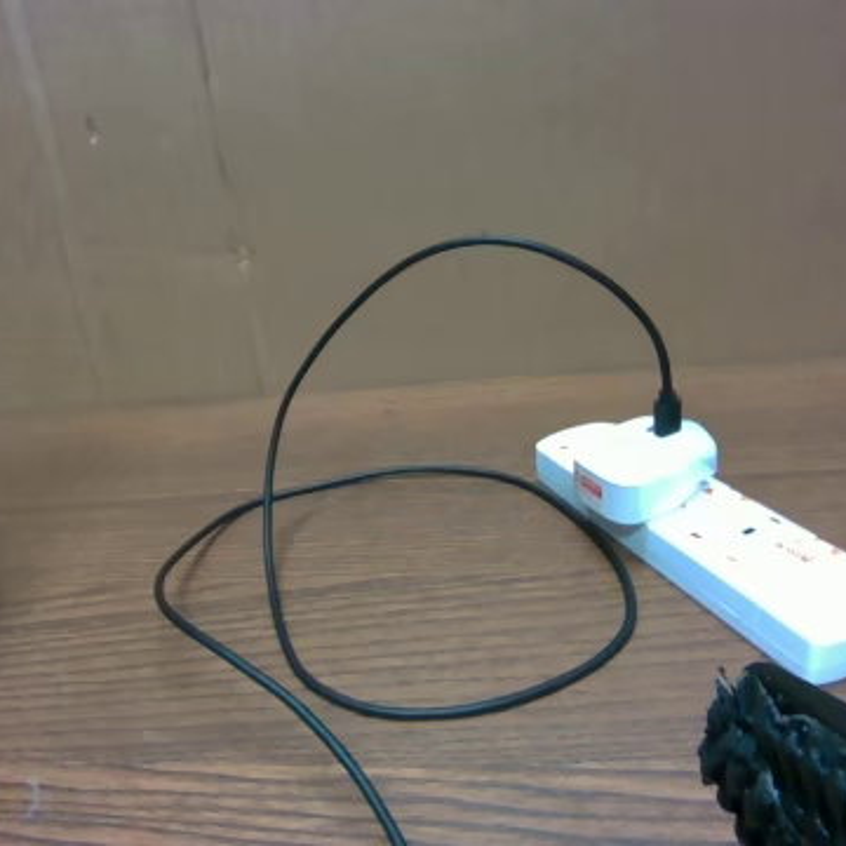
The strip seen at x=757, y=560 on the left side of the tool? No.
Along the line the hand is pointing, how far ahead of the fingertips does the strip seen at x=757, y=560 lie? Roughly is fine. 21 cm.
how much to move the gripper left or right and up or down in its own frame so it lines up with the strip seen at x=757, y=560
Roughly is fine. 18 cm right, 13 cm down.
